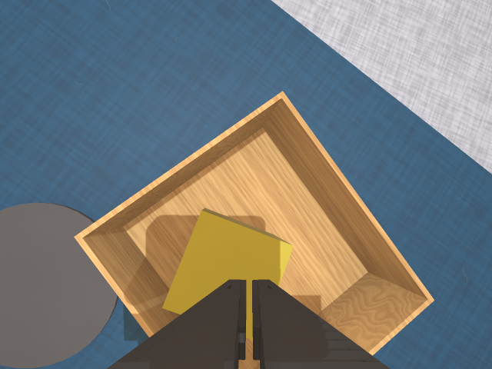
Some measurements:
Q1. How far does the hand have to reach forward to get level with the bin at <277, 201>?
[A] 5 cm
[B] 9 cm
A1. B

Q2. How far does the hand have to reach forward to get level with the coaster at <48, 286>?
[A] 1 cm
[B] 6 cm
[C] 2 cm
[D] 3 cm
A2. B

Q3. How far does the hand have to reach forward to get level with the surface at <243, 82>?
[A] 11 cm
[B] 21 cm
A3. A

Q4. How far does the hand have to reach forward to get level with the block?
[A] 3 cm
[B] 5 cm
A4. A

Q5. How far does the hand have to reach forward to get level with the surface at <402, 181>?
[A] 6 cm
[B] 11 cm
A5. B

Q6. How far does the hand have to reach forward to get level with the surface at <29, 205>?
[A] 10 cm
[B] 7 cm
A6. B

